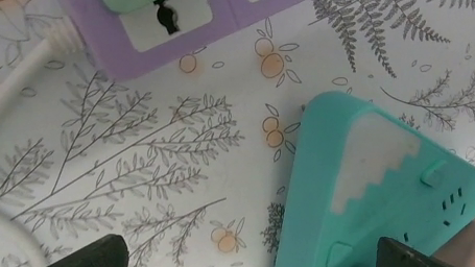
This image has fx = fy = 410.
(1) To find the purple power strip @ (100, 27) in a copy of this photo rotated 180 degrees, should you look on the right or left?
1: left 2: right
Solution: 2
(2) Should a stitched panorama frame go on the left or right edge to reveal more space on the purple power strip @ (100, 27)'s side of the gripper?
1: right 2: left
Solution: 2
